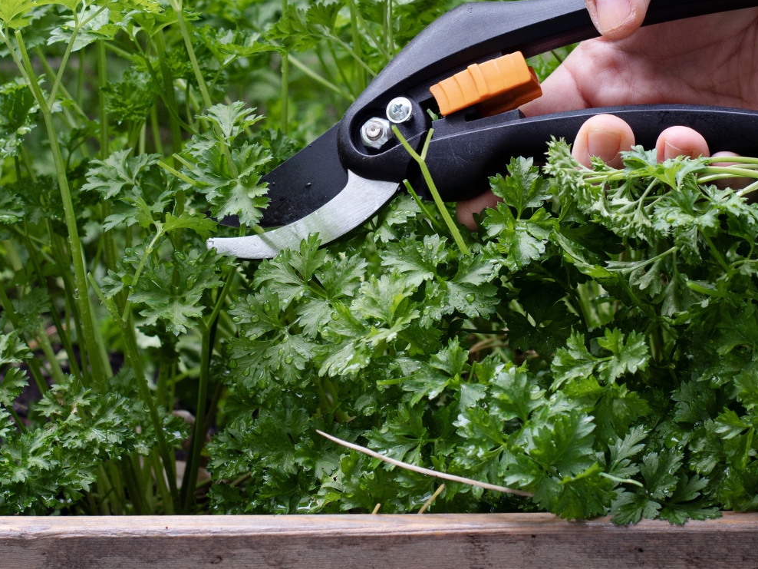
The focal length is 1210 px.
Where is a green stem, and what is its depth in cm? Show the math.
Position in the image: (70, 223)
Endpoints: (18, 31), (100, 373)
Size in pixels = √((100 - 18)² + (373 - 31)²) = 352 px
True size ≈ 11.0 cm
Distance = focal length × true size / size in pixels = 1210 × 11.0 / 352 = 37.8 cm
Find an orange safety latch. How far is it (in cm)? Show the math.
Position in the image: (489, 87)
Endpoints: (435, 97), (536, 78)
Size in pixels = √((536 - 435)² + (97 - 78)²) = 103 px
True size ≈ 3.1 cm
Distance = focal length × true size / size in pixels = 1210 × 3.1 / 103 = 36.4 cm
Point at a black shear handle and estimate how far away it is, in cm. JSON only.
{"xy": [575, 22], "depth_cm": 36.6}
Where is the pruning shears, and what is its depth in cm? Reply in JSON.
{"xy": [492, 93], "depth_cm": 36.3}
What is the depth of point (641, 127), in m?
0.357
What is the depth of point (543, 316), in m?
0.351
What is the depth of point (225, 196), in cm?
34.6
